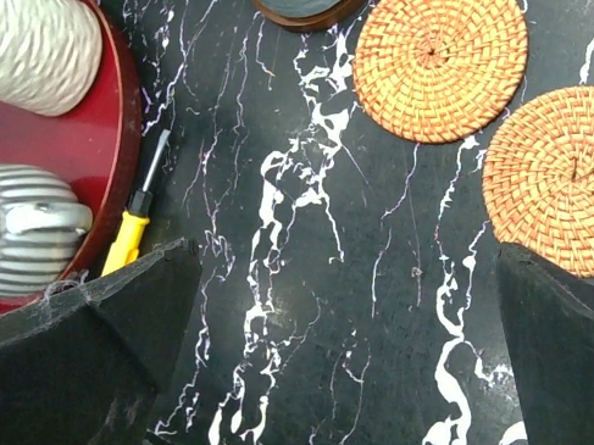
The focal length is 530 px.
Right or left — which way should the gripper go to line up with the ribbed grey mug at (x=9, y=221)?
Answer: left
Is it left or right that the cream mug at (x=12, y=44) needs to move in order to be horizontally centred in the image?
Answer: right
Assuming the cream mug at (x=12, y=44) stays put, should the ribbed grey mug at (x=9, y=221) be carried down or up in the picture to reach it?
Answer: up
